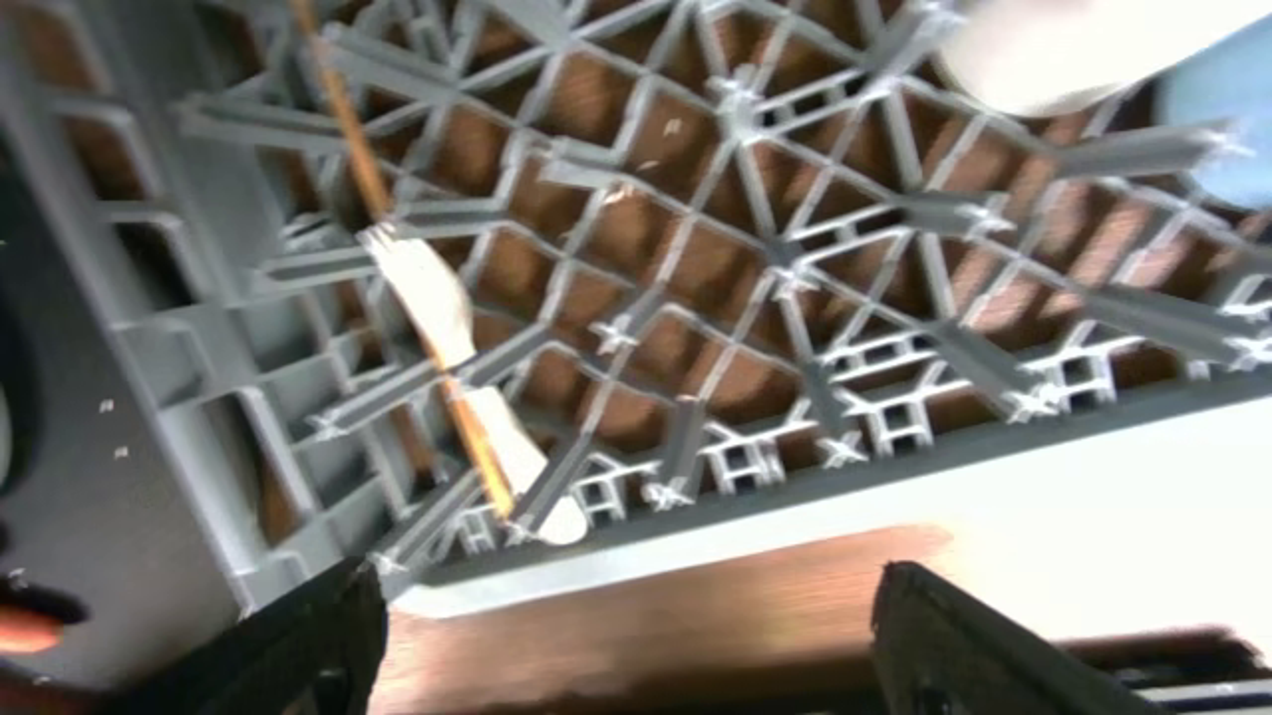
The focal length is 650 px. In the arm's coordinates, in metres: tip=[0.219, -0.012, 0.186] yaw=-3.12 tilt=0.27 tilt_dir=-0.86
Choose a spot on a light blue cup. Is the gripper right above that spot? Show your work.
Light blue cup: pixel (1229, 130)
Where the gripper would land: (709, 340)
Offset right in the picture: about 0.129 m
Offset up in the picture: about 0.075 m
Picture right, in the arm's axes = (cos(yaw), sin(yaw)) = (cos(-3.12), sin(-3.12)) = (-1.000, -0.022)
Picture up, in the arm's axes = (-sin(yaw), cos(yaw)) = (0.022, -1.000)
Move = offset right * picture right + offset up * picture up = 0.129 * (-1.000, -0.022) + 0.075 * (0.022, -1.000) = (-0.127, -0.078) m
New position = tip + move = (0.219, -0.012) + (-0.127, -0.078) = (0.092, -0.090) m
Distance to move = sqrt((-0.127)^2 + (-0.078)^2) = 0.149 m
Lined up (within 0.02 m)? 0.149 >= 0.02, so no
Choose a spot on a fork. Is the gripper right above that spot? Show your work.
Fork: pixel (448, 326)
Where the gripper would land: (709, 340)
Offset right in the picture: about -0.105 m
Offset up in the picture: about 0.009 m
Picture right, in the arm's axes = (cos(yaw), sin(yaw)) = (cos(-3.12), sin(-3.12)) = (-1.000, -0.022)
Picture up, in the arm's axes = (-sin(yaw), cos(yaw)) = (0.022, -1.000)
Move = offset right * picture right + offset up * picture up = -0.105 * (-1.000, -0.022) + 0.009 * (0.022, -1.000) = (0.105, -0.007) m
New position = tip + move = (0.219, -0.012) + (0.105, -0.007) = (0.324, -0.019) m
Distance to move = sqrt(0.105^2 + (-0.007)^2) = 0.105 m
Lined up (within 0.02 m)? 0.105 >= 0.02, so no
